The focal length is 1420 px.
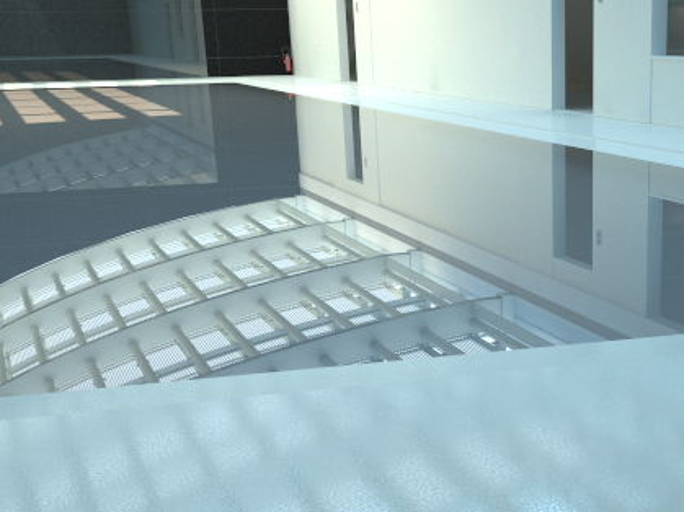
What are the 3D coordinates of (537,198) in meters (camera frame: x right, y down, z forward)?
(1.69, -0.50, 12.78)

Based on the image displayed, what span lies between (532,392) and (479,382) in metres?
0.29

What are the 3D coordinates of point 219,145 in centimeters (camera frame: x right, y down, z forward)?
(-152, -132, 1949)

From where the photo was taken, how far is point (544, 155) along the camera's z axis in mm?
16869

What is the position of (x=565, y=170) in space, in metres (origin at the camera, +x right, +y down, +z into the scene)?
(2.28, -0.87, 15.12)

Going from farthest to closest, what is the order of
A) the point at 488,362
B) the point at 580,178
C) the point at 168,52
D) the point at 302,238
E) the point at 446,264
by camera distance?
the point at 168,52 > the point at 580,178 > the point at 302,238 > the point at 446,264 > the point at 488,362

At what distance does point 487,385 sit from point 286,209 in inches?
266

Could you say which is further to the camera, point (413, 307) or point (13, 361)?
point (413, 307)

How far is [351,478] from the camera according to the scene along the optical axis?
15.4ft

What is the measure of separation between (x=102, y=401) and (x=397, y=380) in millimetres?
1212

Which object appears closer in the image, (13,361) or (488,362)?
(488,362)

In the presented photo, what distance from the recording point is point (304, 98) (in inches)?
1235

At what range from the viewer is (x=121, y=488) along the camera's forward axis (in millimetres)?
4704

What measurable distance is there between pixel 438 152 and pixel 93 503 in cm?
1338

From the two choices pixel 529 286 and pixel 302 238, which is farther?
pixel 302 238

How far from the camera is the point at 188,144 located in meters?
19.9

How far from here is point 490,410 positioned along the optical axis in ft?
18.0

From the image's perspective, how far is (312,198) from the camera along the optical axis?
13294 millimetres

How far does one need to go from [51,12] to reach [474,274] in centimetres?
3427

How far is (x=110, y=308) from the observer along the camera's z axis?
26.9ft

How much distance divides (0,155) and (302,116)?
7.42 metres

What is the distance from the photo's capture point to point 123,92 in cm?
3642

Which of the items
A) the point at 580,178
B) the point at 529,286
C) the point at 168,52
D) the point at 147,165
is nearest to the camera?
the point at 529,286
